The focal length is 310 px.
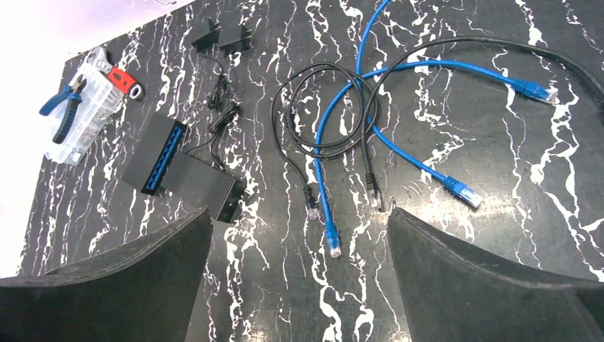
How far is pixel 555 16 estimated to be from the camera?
34.7 cm

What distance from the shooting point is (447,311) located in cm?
8.7

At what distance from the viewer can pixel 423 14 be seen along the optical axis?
1.368 feet

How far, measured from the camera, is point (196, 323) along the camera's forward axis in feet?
1.46

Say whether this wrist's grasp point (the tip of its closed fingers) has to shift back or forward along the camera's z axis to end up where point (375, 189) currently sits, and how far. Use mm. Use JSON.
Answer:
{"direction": "forward", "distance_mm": 217}

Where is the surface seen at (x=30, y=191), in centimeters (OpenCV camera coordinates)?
(-65.0, 4.1, 72.9)

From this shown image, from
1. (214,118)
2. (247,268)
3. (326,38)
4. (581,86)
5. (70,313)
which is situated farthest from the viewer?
(214,118)

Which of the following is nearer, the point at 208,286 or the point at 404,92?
the point at 404,92

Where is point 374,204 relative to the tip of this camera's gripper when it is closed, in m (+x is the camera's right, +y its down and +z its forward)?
(0.092, 0.018, 0.212)

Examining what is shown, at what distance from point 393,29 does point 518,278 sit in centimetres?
43.7

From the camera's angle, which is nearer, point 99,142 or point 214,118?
point 214,118

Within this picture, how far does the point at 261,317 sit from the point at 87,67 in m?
0.65

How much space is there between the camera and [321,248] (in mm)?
395

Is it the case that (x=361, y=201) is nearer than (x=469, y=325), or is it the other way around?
(x=469, y=325)

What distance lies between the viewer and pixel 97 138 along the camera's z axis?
66.8cm

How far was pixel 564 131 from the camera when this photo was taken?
31.7 centimetres

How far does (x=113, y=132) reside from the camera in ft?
2.12

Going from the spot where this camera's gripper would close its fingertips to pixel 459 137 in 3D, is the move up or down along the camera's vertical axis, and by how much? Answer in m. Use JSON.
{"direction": "up", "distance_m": 0.061}

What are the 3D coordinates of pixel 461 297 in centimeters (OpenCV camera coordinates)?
(4.1, 3.2, 8.0)

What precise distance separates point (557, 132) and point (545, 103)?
3.5cm

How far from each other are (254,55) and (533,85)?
0.41 m

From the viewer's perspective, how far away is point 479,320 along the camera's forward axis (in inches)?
2.82

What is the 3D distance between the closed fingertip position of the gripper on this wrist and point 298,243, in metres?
0.27

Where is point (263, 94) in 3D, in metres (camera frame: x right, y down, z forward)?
(-0.064, -0.130, 0.502)

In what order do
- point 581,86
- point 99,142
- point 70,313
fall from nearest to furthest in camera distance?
point 70,313, point 581,86, point 99,142

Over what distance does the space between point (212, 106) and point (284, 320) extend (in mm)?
362

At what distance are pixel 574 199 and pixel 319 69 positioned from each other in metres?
0.34
